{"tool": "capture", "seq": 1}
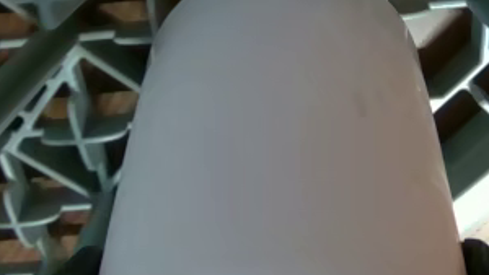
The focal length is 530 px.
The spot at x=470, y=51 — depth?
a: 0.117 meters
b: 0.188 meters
b
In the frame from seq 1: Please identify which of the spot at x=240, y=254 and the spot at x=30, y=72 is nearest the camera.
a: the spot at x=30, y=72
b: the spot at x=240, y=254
b
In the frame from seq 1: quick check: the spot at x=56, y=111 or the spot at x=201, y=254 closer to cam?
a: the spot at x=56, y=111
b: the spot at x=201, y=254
b
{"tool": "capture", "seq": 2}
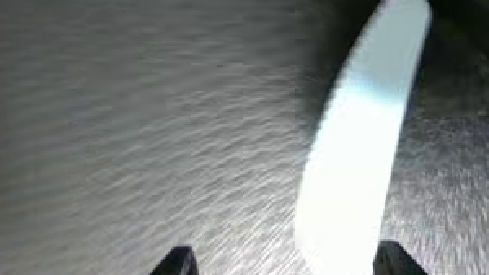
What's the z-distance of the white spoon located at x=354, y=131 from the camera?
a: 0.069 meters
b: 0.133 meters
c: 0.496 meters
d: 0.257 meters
b
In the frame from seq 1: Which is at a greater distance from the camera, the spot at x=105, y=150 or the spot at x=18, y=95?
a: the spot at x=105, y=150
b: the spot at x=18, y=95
a
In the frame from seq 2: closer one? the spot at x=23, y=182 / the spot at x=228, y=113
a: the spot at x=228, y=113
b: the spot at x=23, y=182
a
